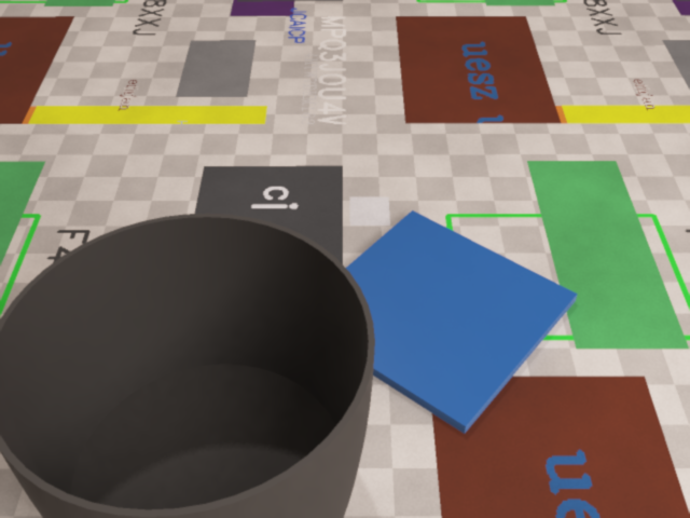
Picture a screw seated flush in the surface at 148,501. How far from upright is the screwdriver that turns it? 0 deg
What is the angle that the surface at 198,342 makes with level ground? 82 deg
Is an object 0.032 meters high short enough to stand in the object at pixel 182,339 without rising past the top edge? yep
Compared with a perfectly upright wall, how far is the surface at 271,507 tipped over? 1 deg
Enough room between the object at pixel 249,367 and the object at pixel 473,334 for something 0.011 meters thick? yep
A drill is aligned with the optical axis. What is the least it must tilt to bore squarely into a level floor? 46 deg
